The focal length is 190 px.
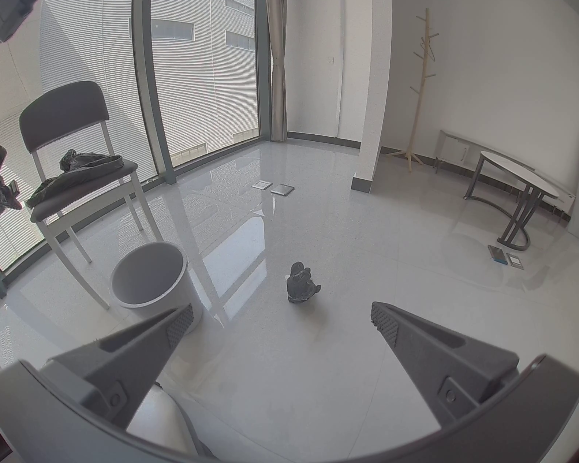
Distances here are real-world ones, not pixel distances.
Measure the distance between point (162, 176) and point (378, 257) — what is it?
5.153ft

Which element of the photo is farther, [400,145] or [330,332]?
[400,145]

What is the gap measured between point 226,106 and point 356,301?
2063 mm

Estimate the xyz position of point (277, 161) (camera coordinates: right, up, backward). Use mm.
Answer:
(-108, 640, -1669)

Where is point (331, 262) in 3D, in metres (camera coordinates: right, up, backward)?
(0.175, -0.128, -0.777)

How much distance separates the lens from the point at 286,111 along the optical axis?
2.08m

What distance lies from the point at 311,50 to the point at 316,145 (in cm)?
119.6

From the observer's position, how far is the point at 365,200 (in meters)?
1.17

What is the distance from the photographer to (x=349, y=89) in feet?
5.87

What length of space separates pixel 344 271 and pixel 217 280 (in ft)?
1.62

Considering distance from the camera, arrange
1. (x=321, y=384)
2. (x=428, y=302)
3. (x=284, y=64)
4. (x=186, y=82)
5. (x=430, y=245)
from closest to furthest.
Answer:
(x=321, y=384), (x=428, y=302), (x=430, y=245), (x=186, y=82), (x=284, y=64)

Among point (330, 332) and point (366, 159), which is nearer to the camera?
point (330, 332)

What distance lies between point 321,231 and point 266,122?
190.8 centimetres

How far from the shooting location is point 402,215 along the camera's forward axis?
3.437 feet

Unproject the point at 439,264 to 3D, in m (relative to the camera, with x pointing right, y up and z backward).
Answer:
(0.700, -0.164, -0.751)

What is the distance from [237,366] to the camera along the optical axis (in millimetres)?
465

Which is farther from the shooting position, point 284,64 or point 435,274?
point 284,64

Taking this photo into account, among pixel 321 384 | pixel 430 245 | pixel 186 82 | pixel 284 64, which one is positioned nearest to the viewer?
pixel 321 384

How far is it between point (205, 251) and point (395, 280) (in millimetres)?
812

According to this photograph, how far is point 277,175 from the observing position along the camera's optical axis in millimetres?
1438

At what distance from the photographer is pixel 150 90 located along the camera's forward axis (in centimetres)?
85.9

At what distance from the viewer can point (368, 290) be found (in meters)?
0.67

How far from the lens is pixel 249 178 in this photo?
1.37 meters
